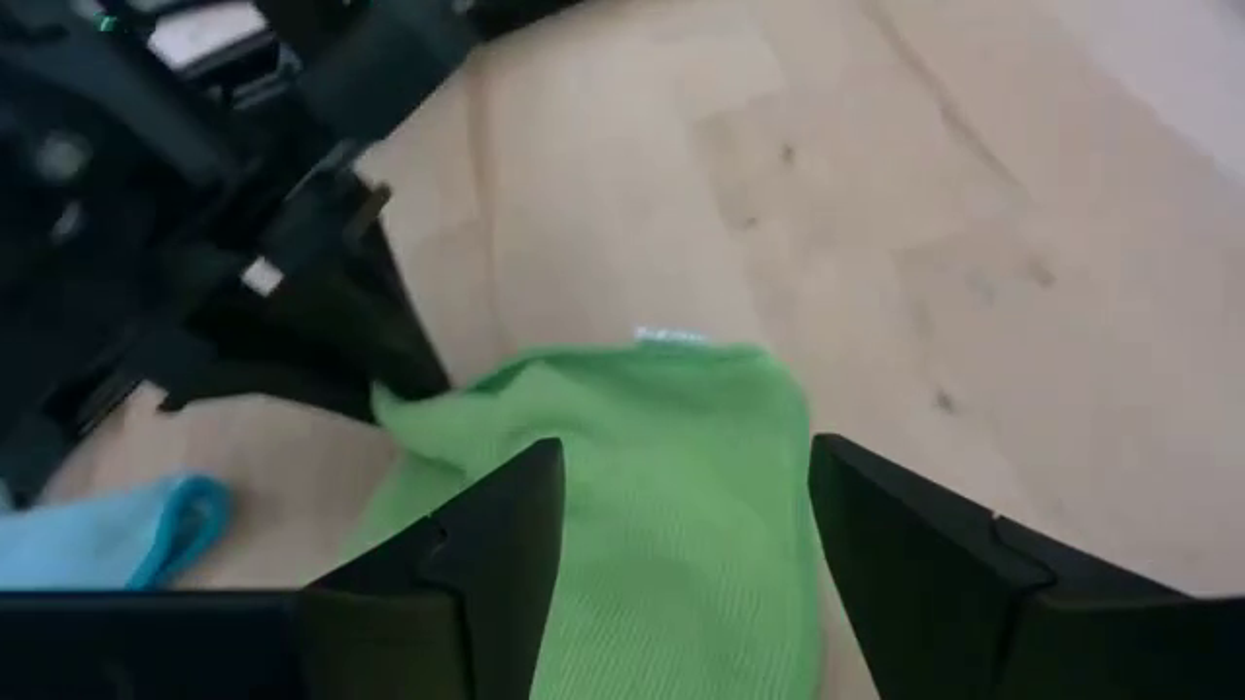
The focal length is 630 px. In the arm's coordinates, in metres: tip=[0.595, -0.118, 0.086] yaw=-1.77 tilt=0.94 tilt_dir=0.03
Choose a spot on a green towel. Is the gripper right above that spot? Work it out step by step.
Green towel: at (685, 595)
Going straight down, the gripper lands at: (749, 563)
Error right in the image ~ -0.018 m
Error up in the image ~ -0.008 m
Image right, in the arm's axes = (cos(yaw), sin(yaw)) = (cos(-1.77), sin(-1.77)) = (-0.198, -0.980)
Image up, in the arm's axes = (-sin(yaw), cos(yaw)) = (0.980, -0.198)
Move = error right * image right + error up * image up = -0.018 * (-0.198, -0.980) + (-0.008) * (0.980, -0.198) = (-0.004, 0.019) m
Target = tip + move = (0.595, -0.118) + (-0.004, 0.019) = (0.591, -0.099) m
Distance to move = sqrt((-0.004)**2 + 0.019**2) = 0.019 m
Lined up (within 0.02 m)? 0.019 < 0.02, so yes
